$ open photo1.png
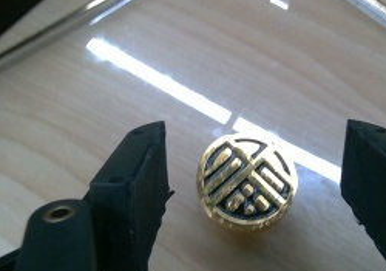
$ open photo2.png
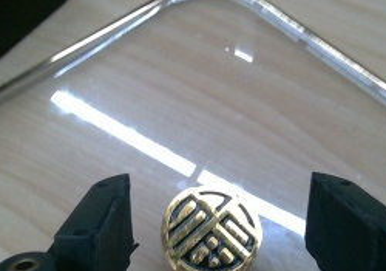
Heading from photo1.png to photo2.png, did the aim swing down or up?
Up
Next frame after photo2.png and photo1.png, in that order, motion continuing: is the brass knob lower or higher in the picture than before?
Higher
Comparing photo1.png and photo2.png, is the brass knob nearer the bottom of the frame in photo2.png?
Yes
